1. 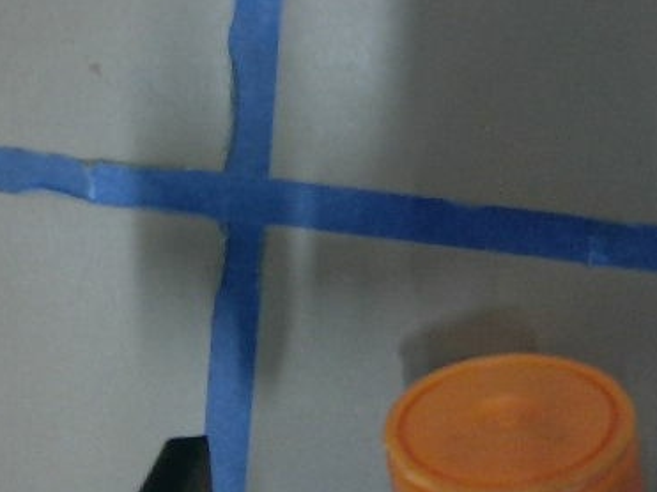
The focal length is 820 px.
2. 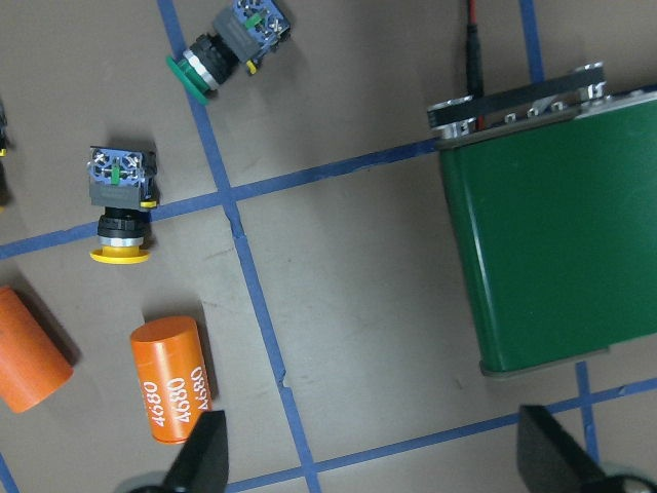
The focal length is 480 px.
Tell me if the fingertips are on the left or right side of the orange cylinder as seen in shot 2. right
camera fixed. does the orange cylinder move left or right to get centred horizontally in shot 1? left
